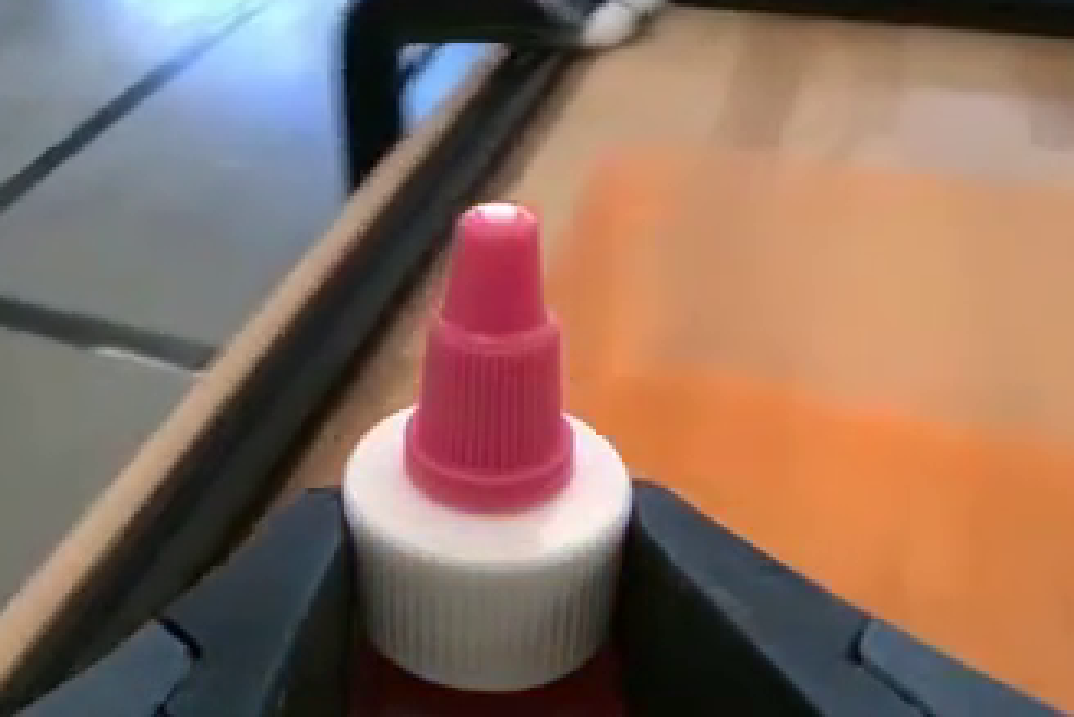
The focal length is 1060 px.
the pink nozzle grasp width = 0.011 meters.
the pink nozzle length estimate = 0.027 meters.
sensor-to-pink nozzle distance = 0.091 meters.
